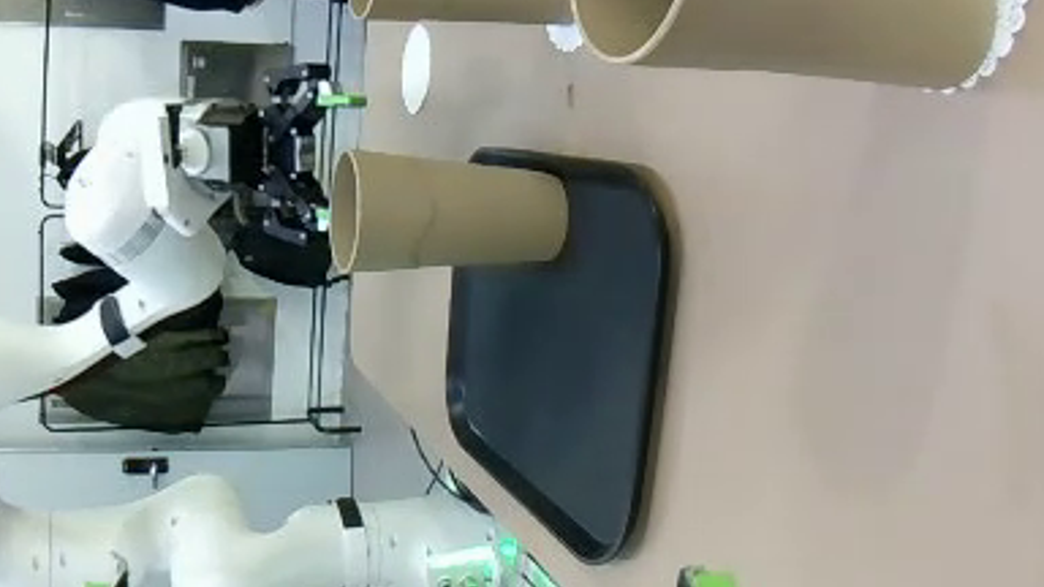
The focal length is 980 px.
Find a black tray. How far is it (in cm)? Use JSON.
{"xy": [558, 346], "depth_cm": 71.1}
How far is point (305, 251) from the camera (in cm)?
426.5
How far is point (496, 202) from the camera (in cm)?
67.0
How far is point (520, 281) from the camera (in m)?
0.773
